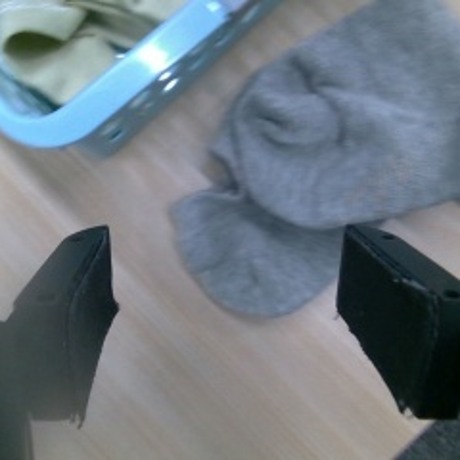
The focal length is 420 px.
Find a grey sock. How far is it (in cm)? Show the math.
Pixel: (380, 123)
Opposite edges: (305, 42), (399, 213)
Span in the image = √((399 − 305)² + (213 − 42)²) = 195 px
Real span ≈ 7.5 cm
Distance from the camera = focal length × real span ÷ span in the image = 420 × 7.5 ÷ 195 = 16.2 cm
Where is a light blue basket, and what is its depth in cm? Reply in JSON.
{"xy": [100, 119], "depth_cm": 11.2}
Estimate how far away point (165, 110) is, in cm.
19.6
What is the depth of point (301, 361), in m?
0.193
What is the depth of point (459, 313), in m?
0.066
